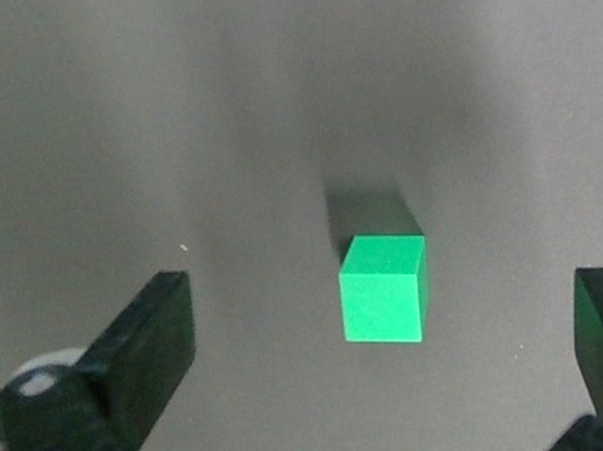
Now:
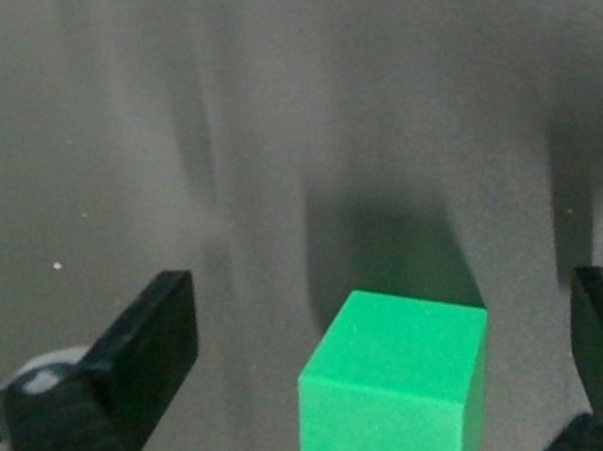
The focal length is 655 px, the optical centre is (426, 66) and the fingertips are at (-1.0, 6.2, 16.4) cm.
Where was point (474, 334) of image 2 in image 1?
[420, 249]
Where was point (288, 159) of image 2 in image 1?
[305, 151]
